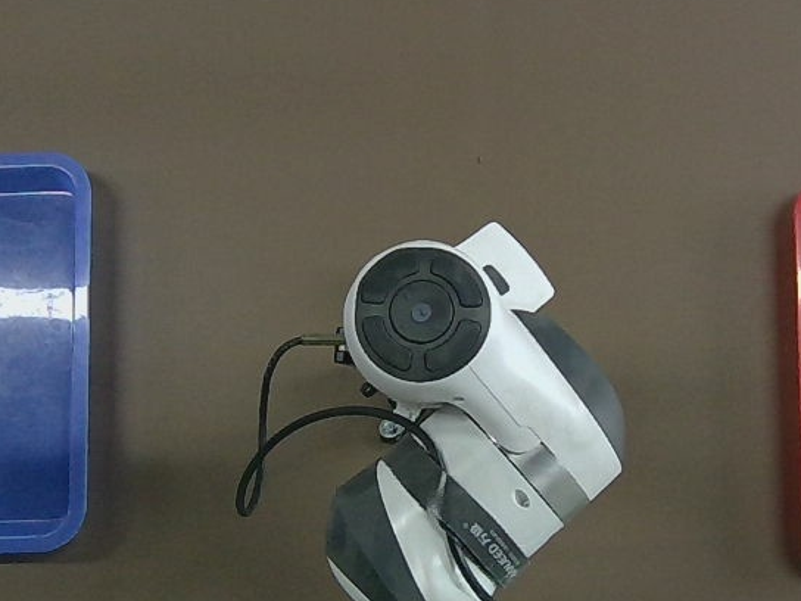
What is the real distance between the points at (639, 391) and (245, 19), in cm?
47.6
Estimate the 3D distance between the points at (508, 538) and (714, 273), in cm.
43.1
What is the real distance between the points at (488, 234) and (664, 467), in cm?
30.1
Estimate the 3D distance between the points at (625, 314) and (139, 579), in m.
0.47
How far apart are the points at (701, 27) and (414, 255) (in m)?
0.52
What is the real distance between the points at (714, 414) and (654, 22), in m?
0.35
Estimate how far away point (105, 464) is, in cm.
84.7
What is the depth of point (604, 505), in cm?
84.7
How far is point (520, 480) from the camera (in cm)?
52.5
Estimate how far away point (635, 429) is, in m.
0.85
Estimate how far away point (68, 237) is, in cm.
86.3
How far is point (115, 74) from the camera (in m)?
0.89
